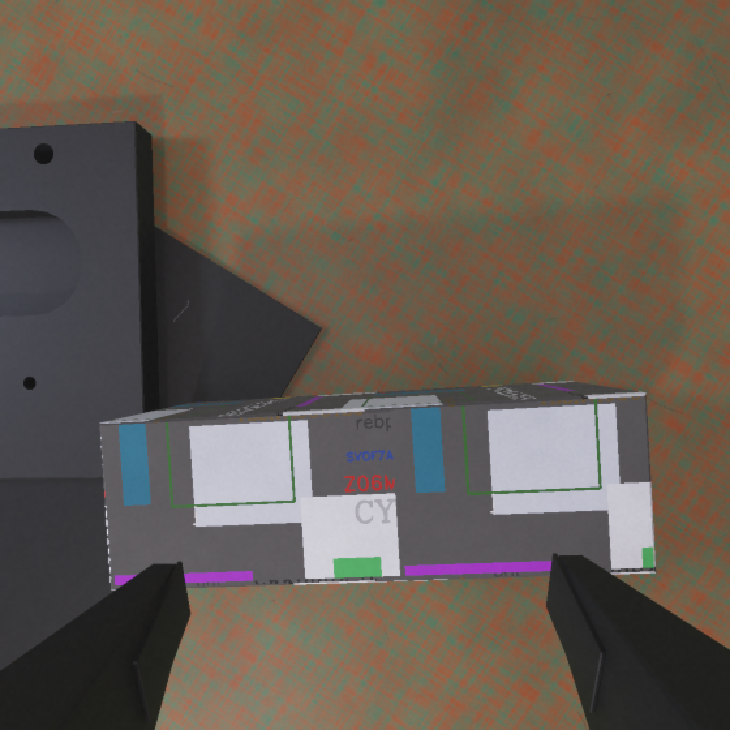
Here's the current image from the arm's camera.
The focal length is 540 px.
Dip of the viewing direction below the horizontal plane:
86 deg
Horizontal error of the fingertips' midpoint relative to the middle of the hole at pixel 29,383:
154 millimeters
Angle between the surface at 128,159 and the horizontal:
1 deg
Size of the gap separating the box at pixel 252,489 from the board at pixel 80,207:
14 millimeters
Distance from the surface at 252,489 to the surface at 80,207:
147 millimeters
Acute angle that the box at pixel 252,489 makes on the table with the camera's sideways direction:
4 deg
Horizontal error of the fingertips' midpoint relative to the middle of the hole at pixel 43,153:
192 millimeters
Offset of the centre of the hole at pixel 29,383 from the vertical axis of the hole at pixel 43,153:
96 millimeters
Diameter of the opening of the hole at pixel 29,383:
6 millimeters
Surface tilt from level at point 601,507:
0 deg
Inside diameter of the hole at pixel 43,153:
9 millimeters
